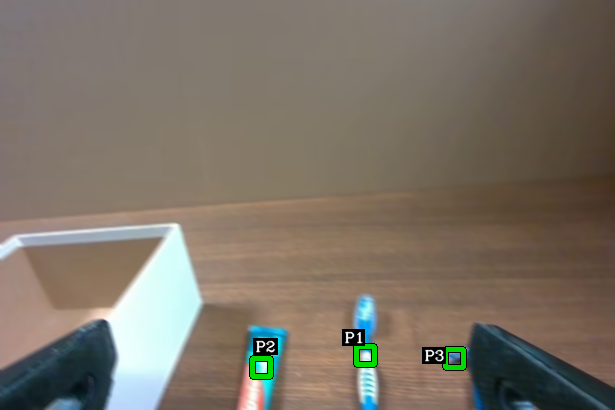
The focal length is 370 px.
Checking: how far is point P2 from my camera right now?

29.9 centimetres

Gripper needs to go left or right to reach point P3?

right

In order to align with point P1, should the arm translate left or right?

right

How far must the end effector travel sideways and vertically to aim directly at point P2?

left by 3.3 centimetres; down by 17.4 centimetres

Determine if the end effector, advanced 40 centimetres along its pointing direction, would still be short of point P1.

no

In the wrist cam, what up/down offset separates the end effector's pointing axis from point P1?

down by 17.1 centimetres

